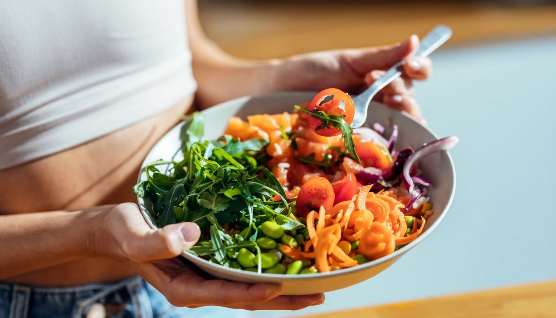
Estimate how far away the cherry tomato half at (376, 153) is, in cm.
56.9
